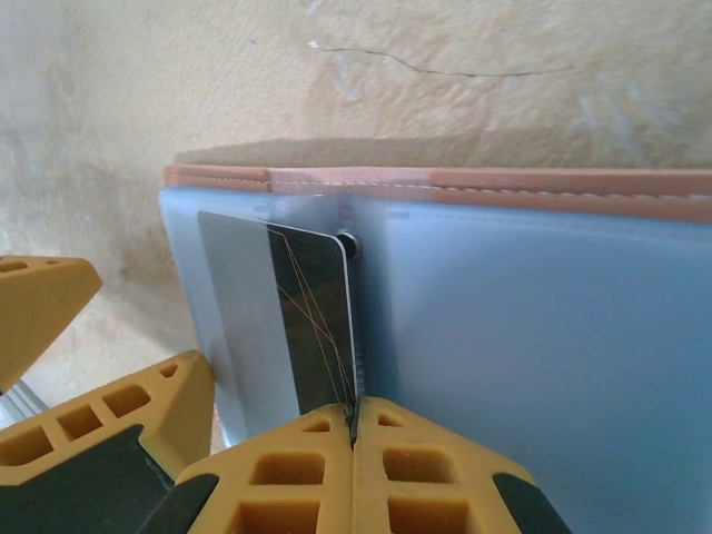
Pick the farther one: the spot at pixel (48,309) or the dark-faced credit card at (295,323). the spot at pixel (48,309)
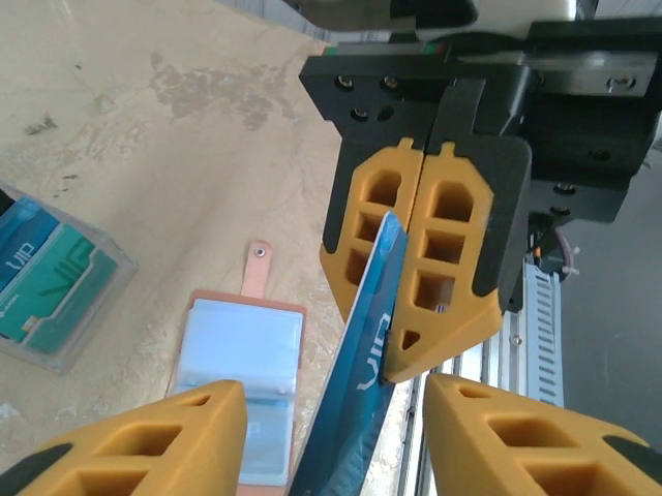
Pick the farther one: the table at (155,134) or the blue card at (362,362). the table
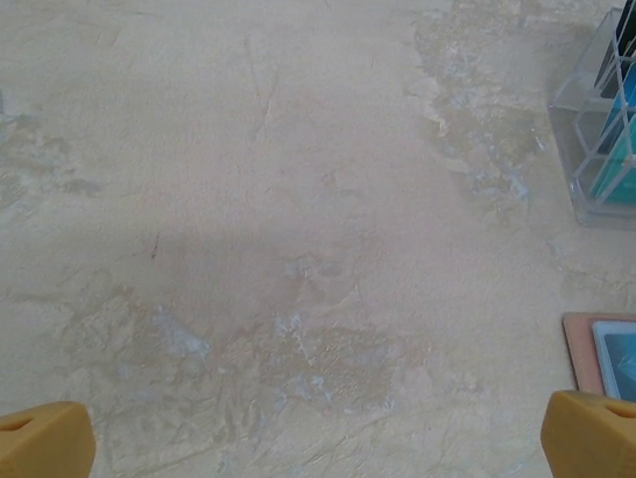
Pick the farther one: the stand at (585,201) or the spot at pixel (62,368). the stand at (585,201)
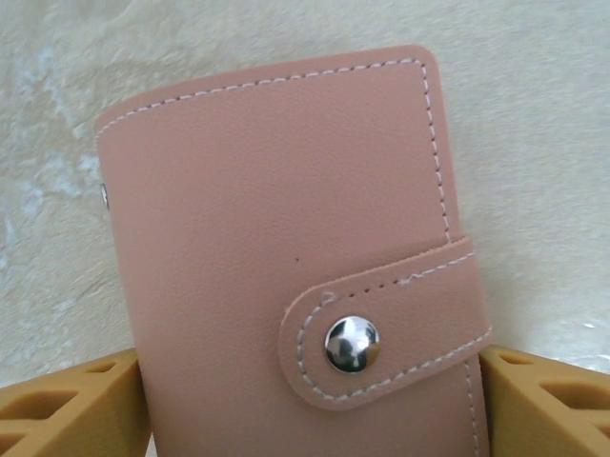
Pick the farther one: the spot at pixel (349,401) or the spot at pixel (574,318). the spot at pixel (574,318)
